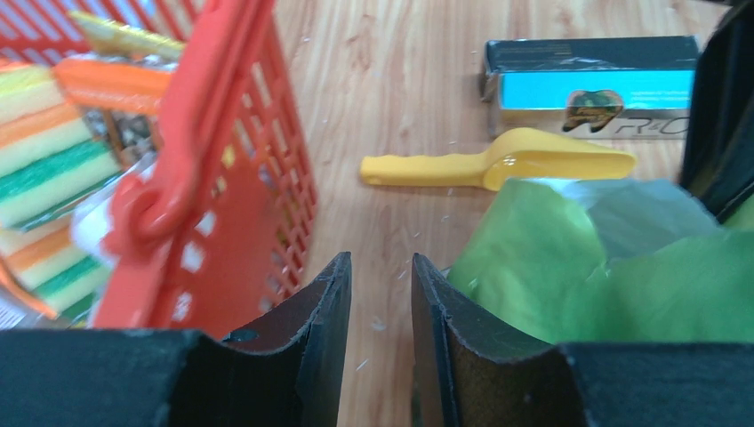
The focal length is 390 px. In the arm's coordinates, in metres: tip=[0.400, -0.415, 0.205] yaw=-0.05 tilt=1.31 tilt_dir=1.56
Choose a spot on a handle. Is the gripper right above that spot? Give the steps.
Handle: at (453, 169)
Going straight down, the gripper lands at: (411, 329)
Gap right in the image ≈ 0.043 m
Gap up in the image ≈ 0.129 m
Image right, in the arm's axes = (cos(yaw), sin(yaw)) = (cos(-0.05), sin(-0.05)) = (0.999, -0.050)
Image up, in the arm's axes = (-sin(yaw), cos(yaw)) = (0.050, 0.999)
Move = gap right × image right + gap up × image up = 0.043 × (0.999, -0.050) + 0.129 × (0.050, 0.999) = (0.049, 0.127) m
New position = tip + move = (0.400, -0.415) + (0.049, 0.127) = (0.449, -0.288) m
Length of the move = √(0.049² + 0.127²) = 0.136 m
Lined up (within 0.02 m)? 0.136 ≥ 0.02, so no
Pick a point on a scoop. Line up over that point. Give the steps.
Scoop: at (530, 153)
Going straight down, the gripper lands at: (411, 329)
Gap right in the image ≈ 0.103 m
Gap up in the image ≈ 0.128 m
Image right, in the arm's axes = (cos(yaw), sin(yaw)) = (cos(-0.05), sin(-0.05)) = (0.999, -0.050)
Image up, in the arm's axes = (-sin(yaw), cos(yaw)) = (0.050, 0.999)
Move = gap right × image right + gap up × image up = 0.103 × (0.999, -0.050) + 0.128 × (0.050, 0.999) = (0.109, 0.123) m
New position = tip + move = (0.400, -0.415) + (0.109, 0.123) = (0.509, -0.292) m
Length of the move = √(0.109² + 0.123²) = 0.164 m
Lined up already (within 0.02 m)? 0.164 ≥ 0.02, so no
